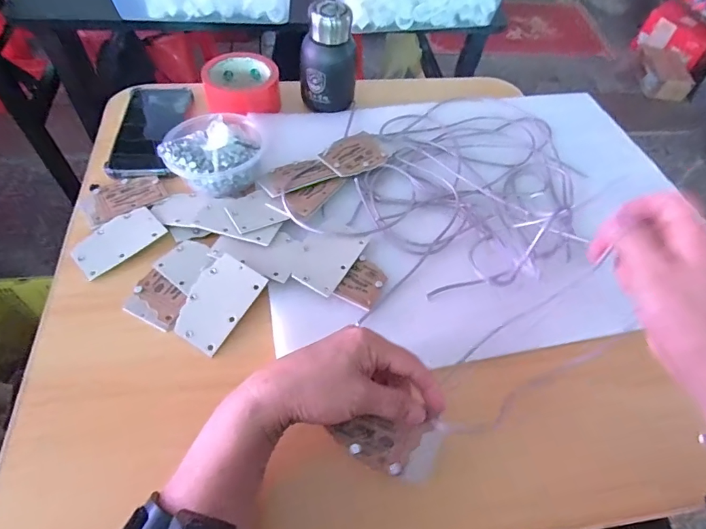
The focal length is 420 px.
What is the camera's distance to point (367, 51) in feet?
3.512

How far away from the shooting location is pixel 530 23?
2222 millimetres

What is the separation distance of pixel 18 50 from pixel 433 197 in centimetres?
86.9

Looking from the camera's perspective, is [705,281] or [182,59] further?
[182,59]

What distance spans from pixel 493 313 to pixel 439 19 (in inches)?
20.94

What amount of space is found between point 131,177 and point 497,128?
45.9 cm

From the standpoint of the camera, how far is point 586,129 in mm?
613

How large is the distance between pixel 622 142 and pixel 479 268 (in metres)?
0.351

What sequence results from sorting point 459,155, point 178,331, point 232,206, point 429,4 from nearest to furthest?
1. point 178,331
2. point 232,206
3. point 459,155
4. point 429,4

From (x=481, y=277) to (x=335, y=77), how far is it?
12.72 inches

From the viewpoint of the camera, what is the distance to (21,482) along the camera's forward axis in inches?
12.49

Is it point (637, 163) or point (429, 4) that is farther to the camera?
point (429, 4)

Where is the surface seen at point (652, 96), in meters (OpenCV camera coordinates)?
(1.466, -0.824, 2.076)

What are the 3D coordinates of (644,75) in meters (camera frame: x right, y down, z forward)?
(1.413, -0.918, 2.058)

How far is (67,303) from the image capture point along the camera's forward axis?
386 millimetres

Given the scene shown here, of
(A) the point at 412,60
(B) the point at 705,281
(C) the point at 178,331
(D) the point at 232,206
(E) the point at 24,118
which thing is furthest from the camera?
(A) the point at 412,60

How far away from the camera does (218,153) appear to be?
448 mm

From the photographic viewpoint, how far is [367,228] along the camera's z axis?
1.474 feet

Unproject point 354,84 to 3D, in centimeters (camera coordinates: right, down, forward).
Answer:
(0.2, -24.6, 58.1)

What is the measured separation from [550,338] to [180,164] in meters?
0.394

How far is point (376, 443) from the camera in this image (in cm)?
30.9

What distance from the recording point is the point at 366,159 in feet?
1.624
